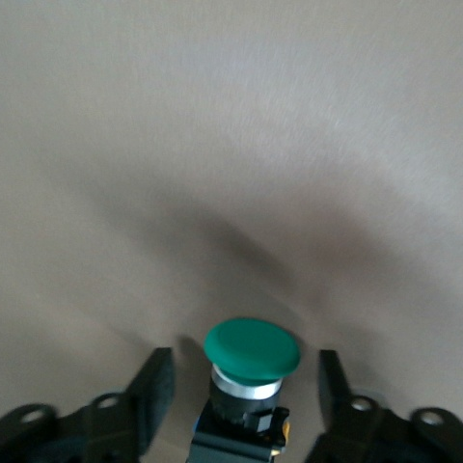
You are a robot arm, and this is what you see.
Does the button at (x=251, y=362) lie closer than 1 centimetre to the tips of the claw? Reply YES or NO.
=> NO
